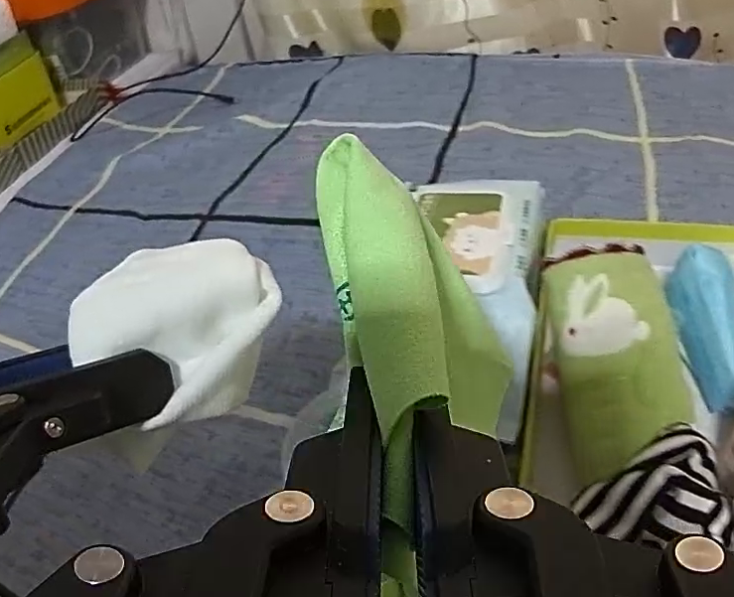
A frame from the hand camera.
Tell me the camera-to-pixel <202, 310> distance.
14.1 centimetres
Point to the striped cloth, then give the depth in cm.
<658, 495>, 17.9 centimetres
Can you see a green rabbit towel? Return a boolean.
true
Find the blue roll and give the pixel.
<712, 316>
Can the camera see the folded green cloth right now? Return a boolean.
true
